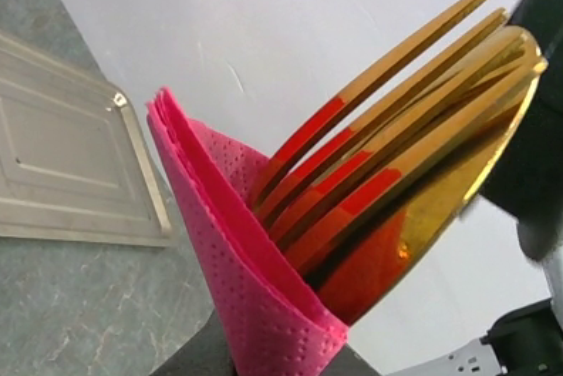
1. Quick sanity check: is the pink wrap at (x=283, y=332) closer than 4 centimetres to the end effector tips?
no
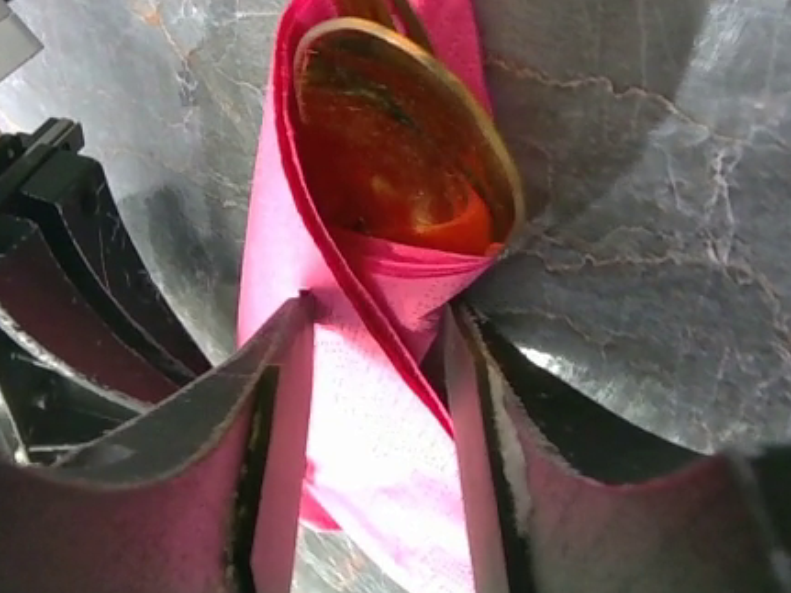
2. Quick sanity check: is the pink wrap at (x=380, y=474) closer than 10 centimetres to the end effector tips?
yes
